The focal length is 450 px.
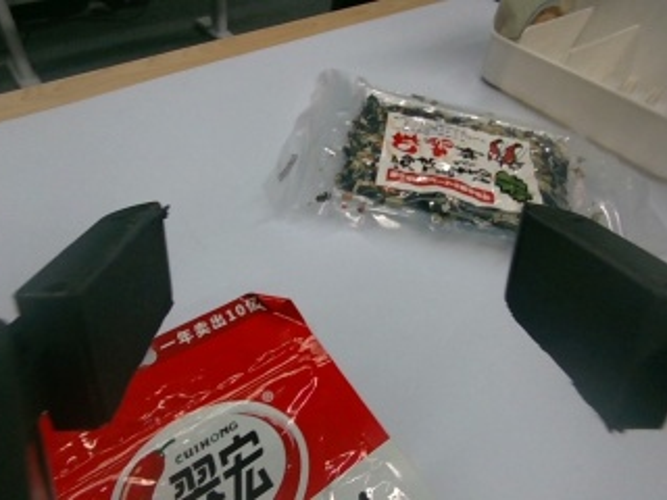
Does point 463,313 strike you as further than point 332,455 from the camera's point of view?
Yes

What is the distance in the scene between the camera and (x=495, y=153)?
0.366m

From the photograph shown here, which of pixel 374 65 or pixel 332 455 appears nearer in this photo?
pixel 332 455

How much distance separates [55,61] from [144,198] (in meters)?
1.689

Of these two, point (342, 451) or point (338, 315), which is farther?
point (338, 315)

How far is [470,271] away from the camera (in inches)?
11.77

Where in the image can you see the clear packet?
[447, 159]

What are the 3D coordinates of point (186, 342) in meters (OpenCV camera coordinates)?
(-0.073, 0.046, 0.220)

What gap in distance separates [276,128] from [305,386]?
0.229 metres

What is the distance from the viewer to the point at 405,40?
20.59 inches

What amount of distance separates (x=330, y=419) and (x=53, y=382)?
0.168 m

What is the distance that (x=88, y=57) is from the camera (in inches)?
64.41

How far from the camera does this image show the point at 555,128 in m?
0.421

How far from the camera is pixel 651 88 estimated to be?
1.563 ft

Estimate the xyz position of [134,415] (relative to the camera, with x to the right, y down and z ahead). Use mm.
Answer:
(-90, 75, 198)

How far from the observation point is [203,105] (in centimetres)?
38.3

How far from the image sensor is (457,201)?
12.46 inches
